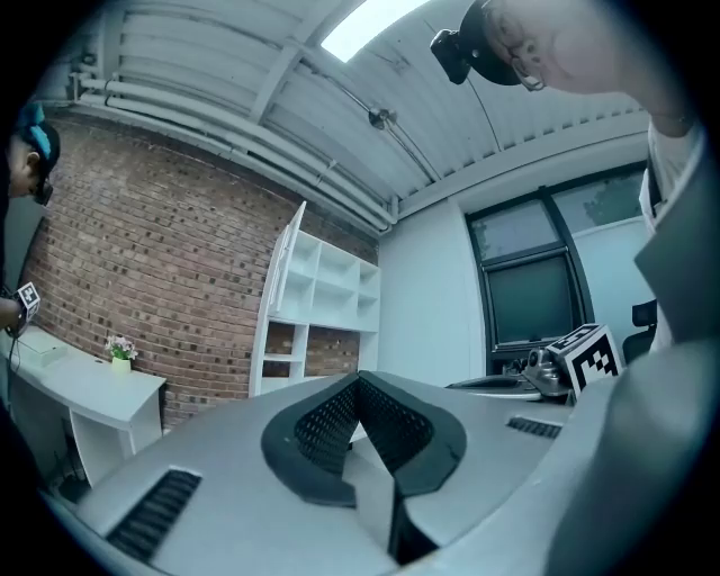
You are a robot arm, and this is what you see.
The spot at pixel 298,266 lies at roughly 1.38m from the camera.
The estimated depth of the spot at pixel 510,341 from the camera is 1.18m.
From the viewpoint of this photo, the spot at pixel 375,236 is 2.28m away.
